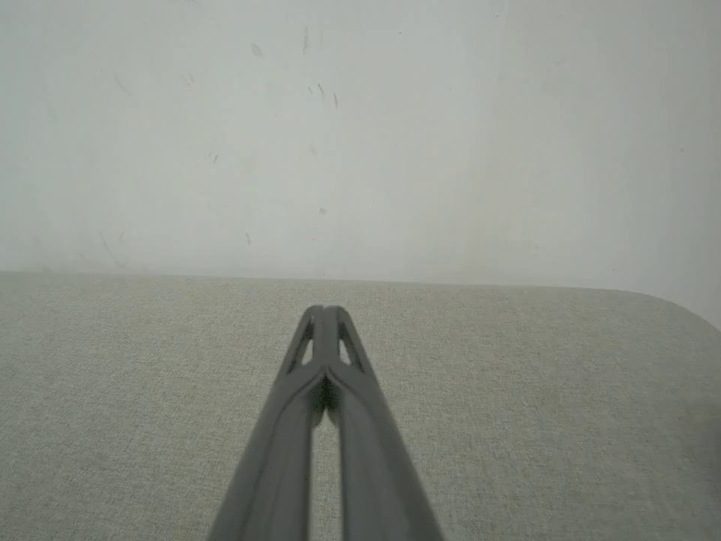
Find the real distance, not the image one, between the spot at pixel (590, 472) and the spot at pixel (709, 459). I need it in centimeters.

8.5

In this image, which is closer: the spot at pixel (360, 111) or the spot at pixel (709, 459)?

spot at pixel (709, 459)

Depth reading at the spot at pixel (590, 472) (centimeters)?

22.9

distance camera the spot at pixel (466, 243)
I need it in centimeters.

56.0

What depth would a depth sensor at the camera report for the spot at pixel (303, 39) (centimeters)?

43.9

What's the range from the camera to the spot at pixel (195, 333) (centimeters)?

33.2

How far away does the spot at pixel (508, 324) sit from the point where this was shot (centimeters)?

36.4

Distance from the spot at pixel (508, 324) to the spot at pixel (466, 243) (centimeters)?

21.7

